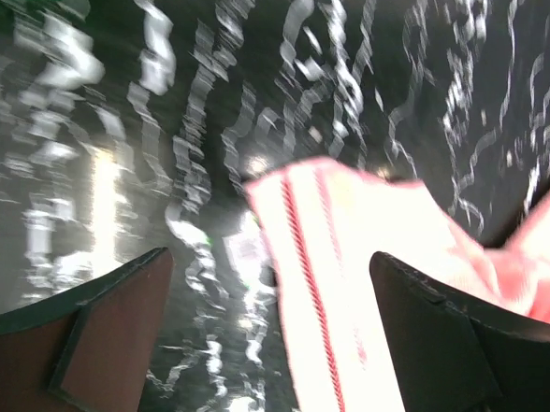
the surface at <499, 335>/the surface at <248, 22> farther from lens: The surface at <248, 22>.
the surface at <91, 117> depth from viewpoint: 24 centimeters.
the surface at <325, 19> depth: 27 centimeters.
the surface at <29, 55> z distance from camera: 23 centimeters.
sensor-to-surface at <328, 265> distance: 30 centimeters.
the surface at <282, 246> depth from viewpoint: 29 centimeters.
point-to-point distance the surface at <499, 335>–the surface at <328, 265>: 24 centimeters.
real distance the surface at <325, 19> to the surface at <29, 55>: 20 centimeters.
